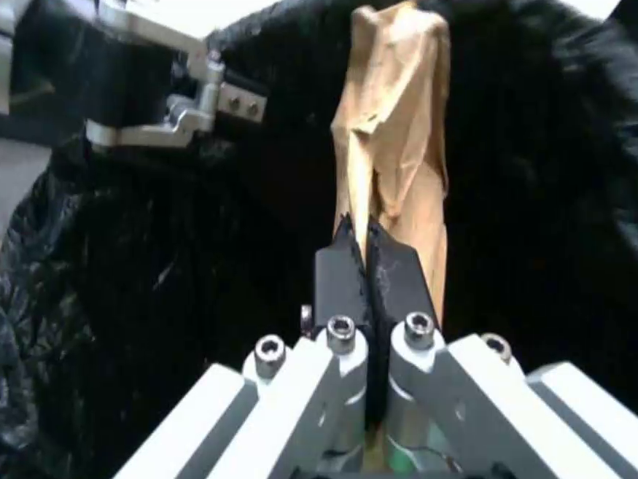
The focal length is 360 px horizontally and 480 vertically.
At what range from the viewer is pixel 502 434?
6.3 centimetres

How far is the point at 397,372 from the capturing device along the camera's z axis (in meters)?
0.089

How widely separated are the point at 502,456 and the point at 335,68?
177 millimetres

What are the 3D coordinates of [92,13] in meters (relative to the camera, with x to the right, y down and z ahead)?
(-0.101, -0.075, 0.159)

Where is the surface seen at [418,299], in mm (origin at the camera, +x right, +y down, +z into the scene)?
(29, 13, 102)

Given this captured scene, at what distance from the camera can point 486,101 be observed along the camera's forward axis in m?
0.202

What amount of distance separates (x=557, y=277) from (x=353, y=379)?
177mm

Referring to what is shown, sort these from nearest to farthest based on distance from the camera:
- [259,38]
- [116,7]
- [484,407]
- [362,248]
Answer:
[484,407] → [362,248] → [116,7] → [259,38]

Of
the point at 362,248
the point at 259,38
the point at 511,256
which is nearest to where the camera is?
the point at 362,248

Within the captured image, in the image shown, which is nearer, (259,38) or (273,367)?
(273,367)

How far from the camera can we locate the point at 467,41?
0.190m

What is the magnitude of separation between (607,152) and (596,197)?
0.017 meters

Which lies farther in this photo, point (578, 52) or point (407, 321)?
point (578, 52)

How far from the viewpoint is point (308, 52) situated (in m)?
0.198

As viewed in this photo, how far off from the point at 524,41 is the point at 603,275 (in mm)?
99

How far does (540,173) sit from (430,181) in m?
0.087

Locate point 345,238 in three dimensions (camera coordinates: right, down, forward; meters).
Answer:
(0.010, 0.000, 0.127)

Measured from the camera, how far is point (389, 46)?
0.498ft

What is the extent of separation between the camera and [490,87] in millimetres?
198

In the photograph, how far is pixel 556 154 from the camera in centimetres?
18.8

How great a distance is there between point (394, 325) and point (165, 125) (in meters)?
0.144

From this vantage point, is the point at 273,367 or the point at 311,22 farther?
the point at 311,22

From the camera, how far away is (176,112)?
0.180 meters
